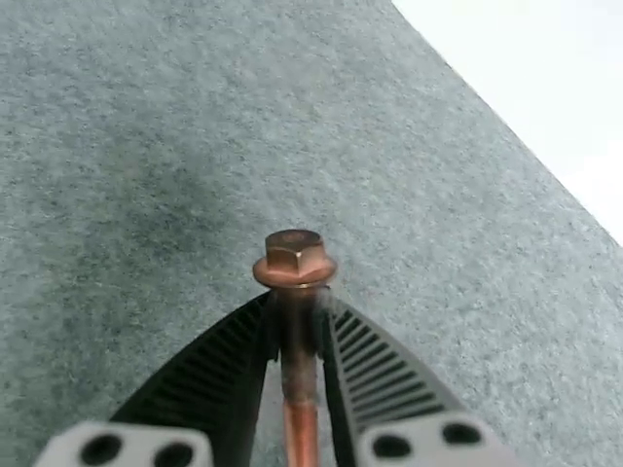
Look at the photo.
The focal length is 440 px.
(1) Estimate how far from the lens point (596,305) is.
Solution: 38.1 centimetres
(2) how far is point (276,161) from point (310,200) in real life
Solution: 4.2 centimetres
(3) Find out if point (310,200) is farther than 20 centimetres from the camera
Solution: yes
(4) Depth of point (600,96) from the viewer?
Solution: 40.3 centimetres
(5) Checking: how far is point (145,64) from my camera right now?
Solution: 35.4 centimetres
